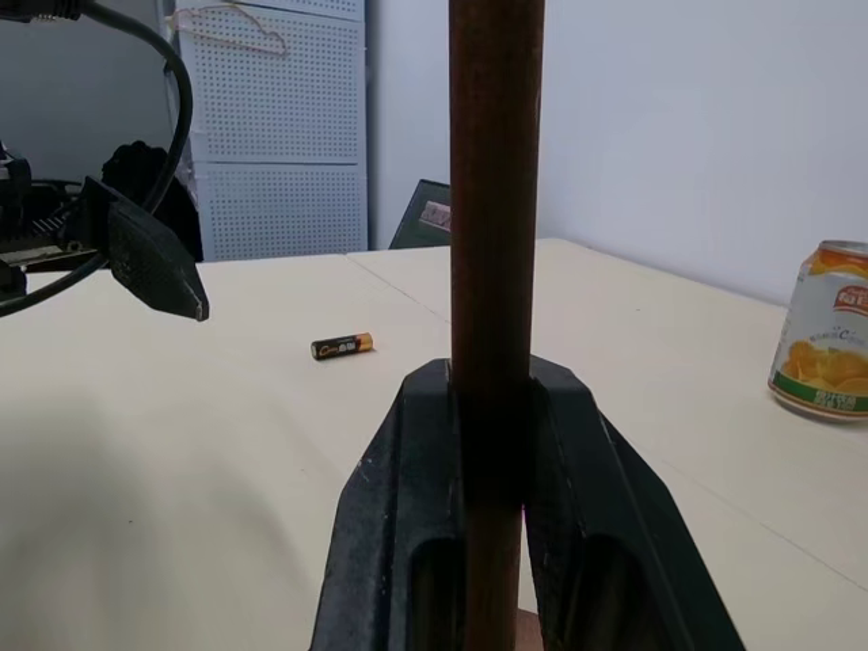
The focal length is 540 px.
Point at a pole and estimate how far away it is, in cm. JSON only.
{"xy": [495, 34], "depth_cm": 6.8}
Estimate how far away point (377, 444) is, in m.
0.073
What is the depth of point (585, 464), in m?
0.066
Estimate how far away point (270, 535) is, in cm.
25.1
